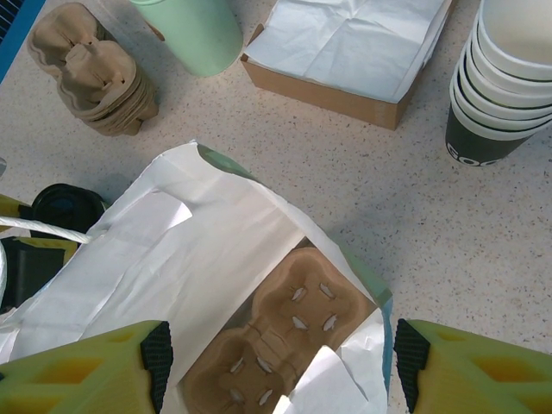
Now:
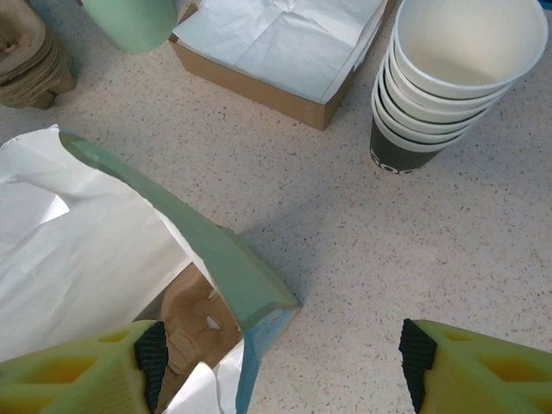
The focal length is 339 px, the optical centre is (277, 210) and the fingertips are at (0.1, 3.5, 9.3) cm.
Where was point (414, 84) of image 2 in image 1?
[502, 70]
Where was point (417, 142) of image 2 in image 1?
[502, 130]
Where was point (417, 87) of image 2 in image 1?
[506, 73]
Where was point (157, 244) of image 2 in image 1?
[251, 246]
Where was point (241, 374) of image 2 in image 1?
[383, 345]
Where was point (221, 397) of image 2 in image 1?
[353, 374]
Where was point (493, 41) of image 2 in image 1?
out of view
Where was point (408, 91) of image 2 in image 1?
[494, 78]
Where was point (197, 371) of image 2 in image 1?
[321, 353]
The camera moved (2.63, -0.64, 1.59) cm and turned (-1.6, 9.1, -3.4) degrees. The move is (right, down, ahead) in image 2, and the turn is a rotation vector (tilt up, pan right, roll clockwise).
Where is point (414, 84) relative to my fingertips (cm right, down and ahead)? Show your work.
Same point in image 1: (502, 70)
Lens distortion: small, but the parallax is too slight for a reliable depth
Estimated depth ≈ 21.6 cm
Right of the camera = (x − centre x) × depth ÷ focal length = (414 − 277) × 21.6 ÷ 339 = 8.7 cm
Down from the camera = (y − centre y) × depth ÷ focal length = (84 − 210) × 21.6 ÷ 339 = -8.0 cm
From the fingertips = (right, down, depth) − fingertips = (8.7, -8.0, 21.6) − (0.1, 3.5, 9.3) = (8.6, -11.5, 12.3) cm
Between the fingers? no
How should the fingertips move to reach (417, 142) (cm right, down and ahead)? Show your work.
Same point in image 1: (502, 130)
Lens distortion: small, but the parallax is too slight for a reliable depth
Estimated depth ≈ 27.4 cm
Right of the camera = (x − centre x) × depth ÷ focal length = (417 − 277) × 27.4 ÷ 339 = 11.3 cm
Down from the camera = (y − centre y) × depth ÷ focal length = (142 − 210) × 27.4 ÷ 339 = -5.5 cm
From the fingertips = (right, down, depth) − fingertips = (11.3, -5.5, 27.4) − (0.1, 3.5, 9.3) = (11.2, -9.0, 18.1) cm
Between the fingers? no
